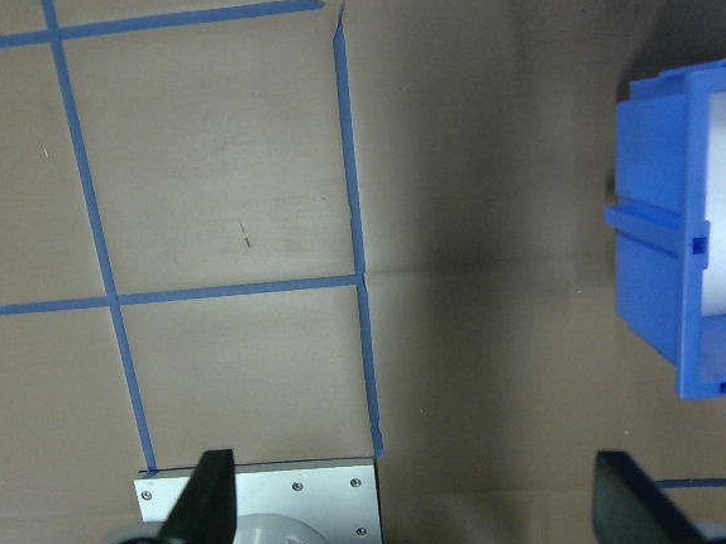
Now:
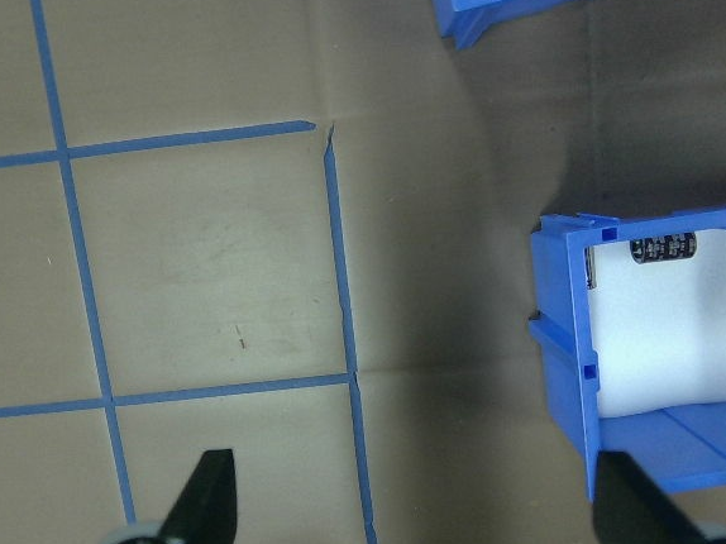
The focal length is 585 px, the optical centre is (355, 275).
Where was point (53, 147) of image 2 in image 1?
[44, 27]
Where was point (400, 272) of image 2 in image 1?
[413, 168]
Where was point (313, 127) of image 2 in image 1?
[321, 5]
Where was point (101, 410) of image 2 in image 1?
[106, 309]
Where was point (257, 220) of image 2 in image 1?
[262, 110]
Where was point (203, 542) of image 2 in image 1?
on the gripper
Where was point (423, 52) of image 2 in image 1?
out of view
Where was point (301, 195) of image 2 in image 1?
[309, 83]
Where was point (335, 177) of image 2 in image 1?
[345, 63]
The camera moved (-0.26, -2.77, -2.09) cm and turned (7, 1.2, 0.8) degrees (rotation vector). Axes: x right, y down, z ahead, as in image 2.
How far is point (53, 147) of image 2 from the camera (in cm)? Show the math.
Match in image 1: (44, 27)
Lens distortion: small
Without the rotation = (44, 27) rotated by (-7, -1.2, -0.8) degrees = (39, 110)
Shift in y = 110 - 147 = -37 px
Pixels from centre = 110 - 275 = -165 px
Depth = (focal length · move down - pixels from centre · move ahead) / shift = (585 · (-2.77) - (-165) · (-2.09)) / (-37) = (-1620.45 - 344.85) / (-37) = -1965.3 / (-37) = 53.1 cm
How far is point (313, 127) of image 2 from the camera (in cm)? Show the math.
Match in image 1: (321, 5)
Lens distortion: small
Without the rotation = (321, 5) rotated by (-7, -1.2, -0.8) degrees = (307, 88)
Shift in y = 88 - 127 = -39 px
Pixels from centre = 88 - 275 = -187 px
Depth = (focal length · move down - pixels from centre · move ahead) / shift = (585 · (-2.77) - (-187) · (-2.09)) / (-39) = (-1620.45 - 390.83) / (-39) = -2011.28 / (-39) = 51.6 cm
